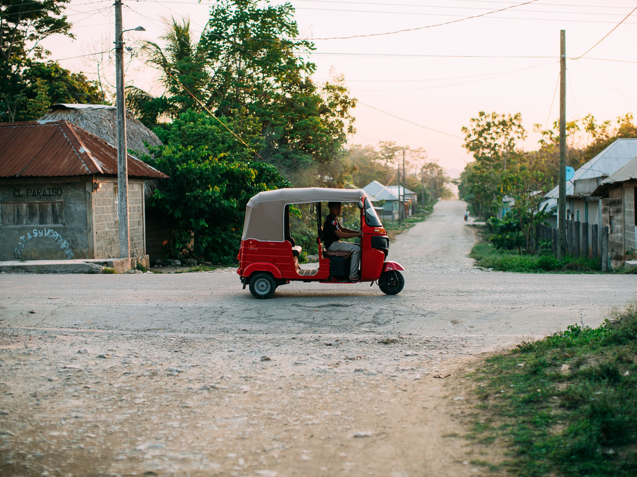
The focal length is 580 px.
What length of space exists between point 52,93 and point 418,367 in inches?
1399

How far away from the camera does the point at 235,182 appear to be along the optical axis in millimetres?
23427

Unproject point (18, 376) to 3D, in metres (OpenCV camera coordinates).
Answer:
(-3.15, 1.45, 6.15)

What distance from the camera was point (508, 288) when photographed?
11.7 meters

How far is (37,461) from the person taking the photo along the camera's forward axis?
13.8 ft

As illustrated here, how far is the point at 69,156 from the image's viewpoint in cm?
1902

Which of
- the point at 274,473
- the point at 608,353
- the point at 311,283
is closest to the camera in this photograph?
the point at 274,473

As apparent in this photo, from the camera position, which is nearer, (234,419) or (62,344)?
(234,419)

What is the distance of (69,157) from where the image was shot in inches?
748

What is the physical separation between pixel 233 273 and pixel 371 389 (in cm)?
1123

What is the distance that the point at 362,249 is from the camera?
400 inches

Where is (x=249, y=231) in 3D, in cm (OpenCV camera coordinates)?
(-124, -13, 1045)

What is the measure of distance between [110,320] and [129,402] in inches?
152

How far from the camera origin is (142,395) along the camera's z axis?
18.1 ft

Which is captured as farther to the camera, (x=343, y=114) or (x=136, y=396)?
(x=343, y=114)

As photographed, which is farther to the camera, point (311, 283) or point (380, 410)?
point (311, 283)

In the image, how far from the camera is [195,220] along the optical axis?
22.2 meters

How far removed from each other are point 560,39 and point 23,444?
69.6 feet

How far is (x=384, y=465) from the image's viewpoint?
13.2 ft

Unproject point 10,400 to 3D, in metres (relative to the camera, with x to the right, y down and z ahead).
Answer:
(-2.86, 1.50, 5.44)

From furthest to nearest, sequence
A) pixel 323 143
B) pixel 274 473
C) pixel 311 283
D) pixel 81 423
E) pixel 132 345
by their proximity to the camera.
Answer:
pixel 323 143
pixel 311 283
pixel 132 345
pixel 81 423
pixel 274 473

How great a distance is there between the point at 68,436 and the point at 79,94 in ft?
117

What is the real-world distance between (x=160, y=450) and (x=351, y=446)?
141 cm
